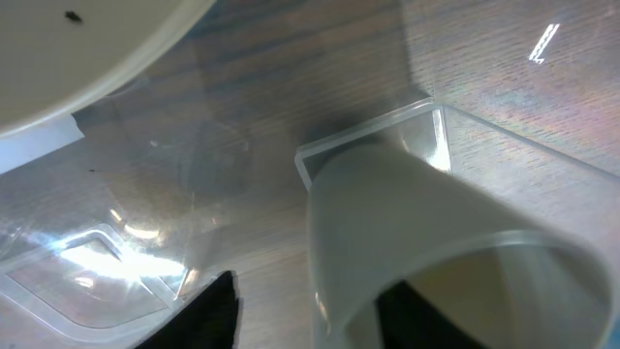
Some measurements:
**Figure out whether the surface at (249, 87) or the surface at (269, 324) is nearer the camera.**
The surface at (249, 87)

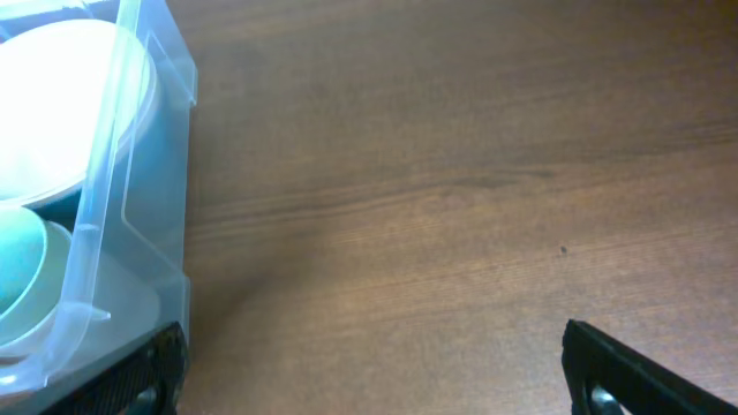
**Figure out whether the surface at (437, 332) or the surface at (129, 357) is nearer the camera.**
The surface at (129, 357)

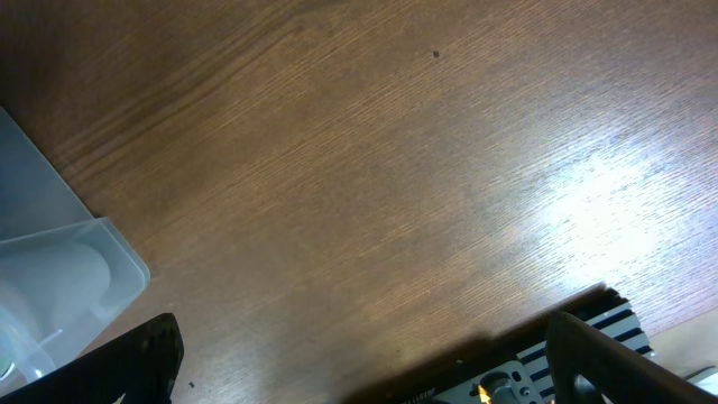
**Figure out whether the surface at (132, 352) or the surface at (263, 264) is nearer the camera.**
The surface at (132, 352)

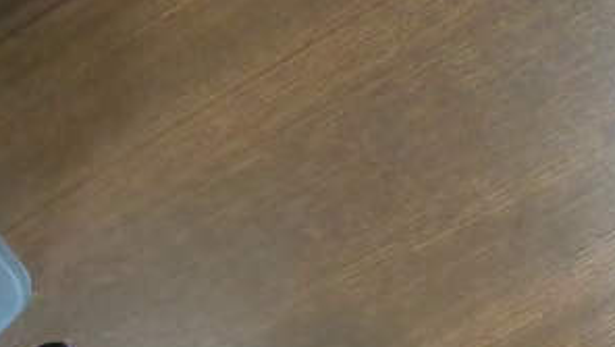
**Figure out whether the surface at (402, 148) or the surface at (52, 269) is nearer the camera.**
The surface at (402, 148)

